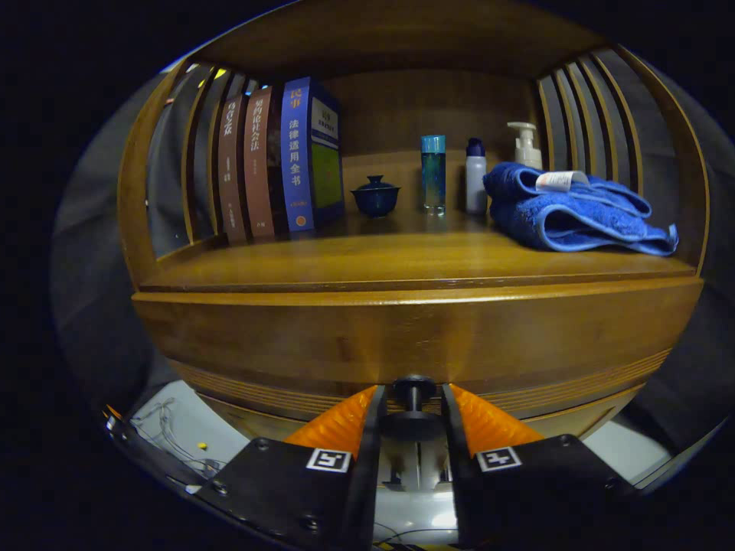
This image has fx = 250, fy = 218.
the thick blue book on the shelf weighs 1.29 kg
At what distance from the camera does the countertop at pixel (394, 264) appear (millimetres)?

150

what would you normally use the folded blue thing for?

drying or wiping things

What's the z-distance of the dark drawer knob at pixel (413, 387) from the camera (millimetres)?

126

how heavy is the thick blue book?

1.29 kg

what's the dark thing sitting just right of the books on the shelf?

a small lidded bowl or teacup

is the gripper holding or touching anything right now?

its fingers are around the dark knob on the front of the drawer, though it's hard to tell if they're touching it.

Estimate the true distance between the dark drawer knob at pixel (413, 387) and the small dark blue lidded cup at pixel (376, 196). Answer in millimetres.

290

